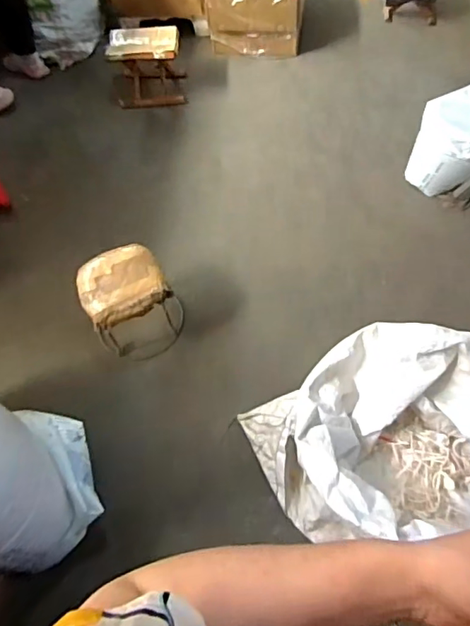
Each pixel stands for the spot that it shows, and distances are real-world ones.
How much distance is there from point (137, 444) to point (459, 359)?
2.966ft

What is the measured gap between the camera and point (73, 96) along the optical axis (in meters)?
2.034

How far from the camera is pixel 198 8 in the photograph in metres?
2.070

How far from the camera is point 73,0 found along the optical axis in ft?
6.478

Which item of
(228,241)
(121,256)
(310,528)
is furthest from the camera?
(228,241)

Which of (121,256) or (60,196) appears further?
(60,196)

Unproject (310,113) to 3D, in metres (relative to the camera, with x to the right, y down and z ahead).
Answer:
(0.314, -0.831, 1.978)

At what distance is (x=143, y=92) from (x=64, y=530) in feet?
5.198

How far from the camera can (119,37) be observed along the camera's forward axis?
184.8cm

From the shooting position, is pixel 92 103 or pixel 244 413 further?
pixel 92 103

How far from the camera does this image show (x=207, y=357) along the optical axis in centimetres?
152.1

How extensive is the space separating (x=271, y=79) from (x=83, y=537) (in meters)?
1.754

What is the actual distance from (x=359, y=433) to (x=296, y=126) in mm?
1236

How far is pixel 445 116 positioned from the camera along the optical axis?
164.1 centimetres

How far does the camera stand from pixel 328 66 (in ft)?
6.833

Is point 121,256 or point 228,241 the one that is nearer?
point 121,256

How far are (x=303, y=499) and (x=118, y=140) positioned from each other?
1.413 m

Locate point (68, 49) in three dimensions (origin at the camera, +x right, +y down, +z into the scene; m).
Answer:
(-0.701, -1.115, 2.071)

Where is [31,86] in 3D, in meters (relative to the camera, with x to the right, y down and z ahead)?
(-0.829, -0.931, 2.044)

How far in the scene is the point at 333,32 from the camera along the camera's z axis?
2.189 m

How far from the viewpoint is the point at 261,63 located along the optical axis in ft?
6.658

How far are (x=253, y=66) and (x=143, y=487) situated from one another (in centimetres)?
167.6

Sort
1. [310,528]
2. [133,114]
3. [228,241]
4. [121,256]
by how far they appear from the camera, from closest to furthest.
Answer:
[310,528] < [121,256] < [228,241] < [133,114]
